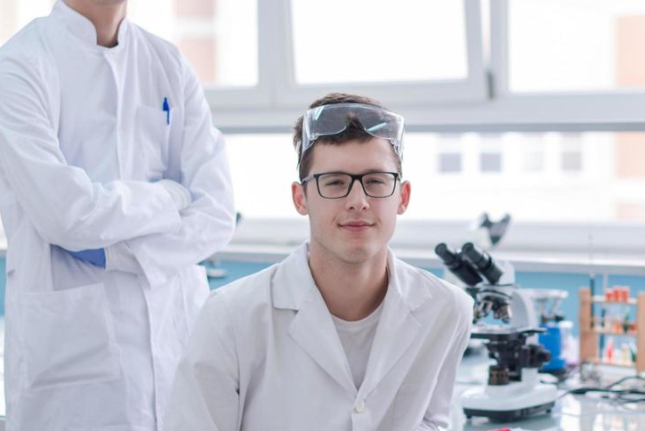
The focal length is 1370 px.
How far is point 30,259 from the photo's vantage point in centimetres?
233

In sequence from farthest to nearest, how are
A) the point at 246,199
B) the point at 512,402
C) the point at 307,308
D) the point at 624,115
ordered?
the point at 246,199, the point at 624,115, the point at 512,402, the point at 307,308

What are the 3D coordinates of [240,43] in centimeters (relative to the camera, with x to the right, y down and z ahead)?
(-30, -63, 507)

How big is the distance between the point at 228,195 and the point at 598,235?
6.94 feet

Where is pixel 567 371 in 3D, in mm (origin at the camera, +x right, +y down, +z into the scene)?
(525, 335, 2905)

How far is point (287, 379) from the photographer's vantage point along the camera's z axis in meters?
2.00

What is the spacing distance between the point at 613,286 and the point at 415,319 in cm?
206

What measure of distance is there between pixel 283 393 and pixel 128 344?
1.39 feet

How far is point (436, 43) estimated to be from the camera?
15.4 ft

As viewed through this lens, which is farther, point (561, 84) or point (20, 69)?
point (561, 84)

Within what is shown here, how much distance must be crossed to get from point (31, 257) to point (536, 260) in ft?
3.94

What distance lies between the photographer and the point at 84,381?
2285 mm

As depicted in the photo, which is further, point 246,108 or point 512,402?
point 246,108

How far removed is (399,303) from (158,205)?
52 centimetres

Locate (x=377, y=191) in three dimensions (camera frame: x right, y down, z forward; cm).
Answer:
(8, -4, 203)

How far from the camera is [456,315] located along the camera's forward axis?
6.89 feet

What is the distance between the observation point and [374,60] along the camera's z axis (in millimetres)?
4823

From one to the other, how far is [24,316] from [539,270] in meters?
2.25

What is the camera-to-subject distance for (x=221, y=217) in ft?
8.11

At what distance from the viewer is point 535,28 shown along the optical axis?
450cm

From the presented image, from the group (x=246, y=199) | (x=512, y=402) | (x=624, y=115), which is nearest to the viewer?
(x=512, y=402)

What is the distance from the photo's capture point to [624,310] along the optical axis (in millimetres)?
2918
